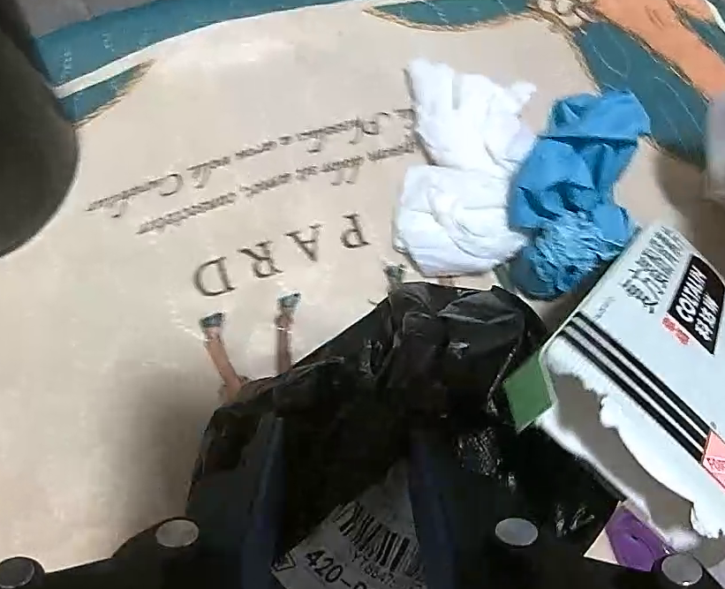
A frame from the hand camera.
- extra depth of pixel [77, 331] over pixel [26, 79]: 2.8 centimetres.
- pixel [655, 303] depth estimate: 14.0 centimetres.
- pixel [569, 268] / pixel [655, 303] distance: 3.9 centimetres.
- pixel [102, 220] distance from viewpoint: 18.3 centimetres.
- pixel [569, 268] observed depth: 17.5 centimetres.
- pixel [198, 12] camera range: 21.4 centimetres.
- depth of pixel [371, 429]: 11.5 centimetres.
